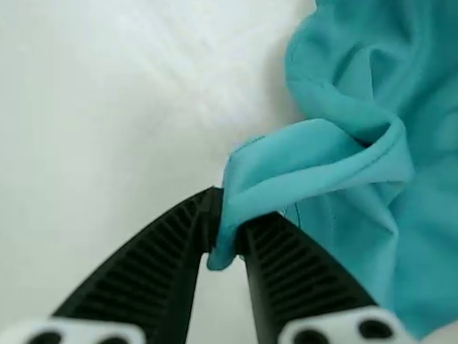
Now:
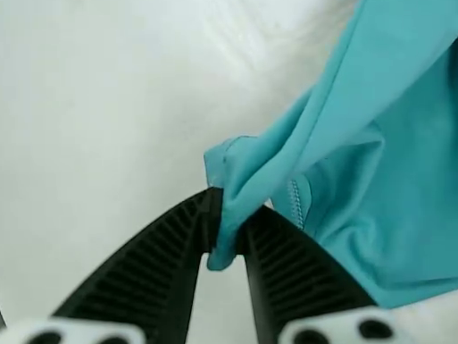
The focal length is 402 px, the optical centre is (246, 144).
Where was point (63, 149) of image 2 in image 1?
[4, 186]
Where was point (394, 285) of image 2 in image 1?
hidden
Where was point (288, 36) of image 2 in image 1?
[216, 52]
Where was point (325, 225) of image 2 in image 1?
hidden
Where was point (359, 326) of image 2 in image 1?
on the gripper
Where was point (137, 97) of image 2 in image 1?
[73, 126]
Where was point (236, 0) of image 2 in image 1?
[160, 19]
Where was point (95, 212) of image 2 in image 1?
[44, 248]
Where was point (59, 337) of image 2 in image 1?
on the gripper
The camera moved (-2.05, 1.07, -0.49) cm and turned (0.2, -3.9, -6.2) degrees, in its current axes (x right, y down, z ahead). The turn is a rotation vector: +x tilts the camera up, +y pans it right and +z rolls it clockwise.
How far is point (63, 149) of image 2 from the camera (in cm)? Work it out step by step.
In image 1: (4, 186)
Lens distortion: small
Without the rotation = (4, 186) rotated by (-0.2, 3.9, 6.2) degrees = (37, 162)
Parallax in x = 37 - 63 = -26 px
Pixels from centre = 37 - 246 = -209 px
Depth = (focal length * move right - pixels from centre * move ahead) / parallax = (402 * (-2.05) - (-209) * (-0.49)) / (-26) = (-824.1 - 102.41) / (-26) = -926.51 / (-26) = 35.6 cm
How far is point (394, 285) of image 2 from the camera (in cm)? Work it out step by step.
In image 1: hidden, so can't triangulate
Estimated depth: about 20.7 cm
